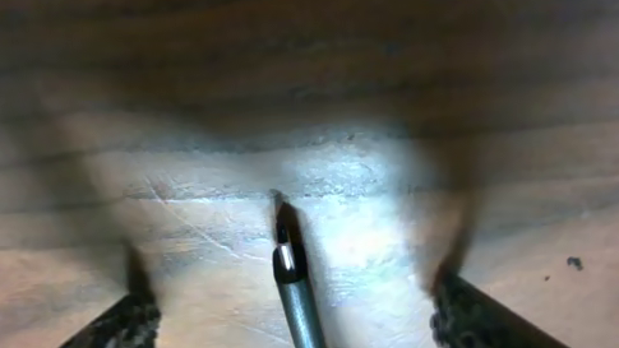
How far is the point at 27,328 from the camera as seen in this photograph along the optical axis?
99 millimetres

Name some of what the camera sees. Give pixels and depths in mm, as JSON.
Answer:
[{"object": "charger", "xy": [295, 284], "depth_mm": 77}]

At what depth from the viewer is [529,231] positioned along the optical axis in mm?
86

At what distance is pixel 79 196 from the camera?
71 mm

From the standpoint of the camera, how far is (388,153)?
0.230 ft

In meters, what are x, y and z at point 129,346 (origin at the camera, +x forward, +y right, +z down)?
(0.075, -0.034, 0.032)

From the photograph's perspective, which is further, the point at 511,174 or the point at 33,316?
the point at 33,316

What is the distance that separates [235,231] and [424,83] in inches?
1.73

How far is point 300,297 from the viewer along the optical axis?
79 mm

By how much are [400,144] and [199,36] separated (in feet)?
0.117

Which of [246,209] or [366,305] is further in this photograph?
[366,305]

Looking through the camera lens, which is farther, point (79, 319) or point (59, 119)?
point (79, 319)

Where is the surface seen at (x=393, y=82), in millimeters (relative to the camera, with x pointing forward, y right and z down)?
(62, 12, -14)

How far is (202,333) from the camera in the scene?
105 mm

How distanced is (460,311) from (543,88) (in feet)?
0.154

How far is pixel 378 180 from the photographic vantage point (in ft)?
0.243

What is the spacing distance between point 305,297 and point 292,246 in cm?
1.0

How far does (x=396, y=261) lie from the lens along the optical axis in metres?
0.090
